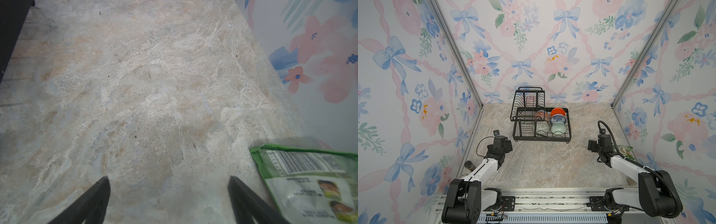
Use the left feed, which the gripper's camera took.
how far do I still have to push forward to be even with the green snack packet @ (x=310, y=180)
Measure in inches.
approximately 0.9 inches

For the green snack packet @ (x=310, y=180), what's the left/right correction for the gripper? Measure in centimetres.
right by 14.8 centimetres

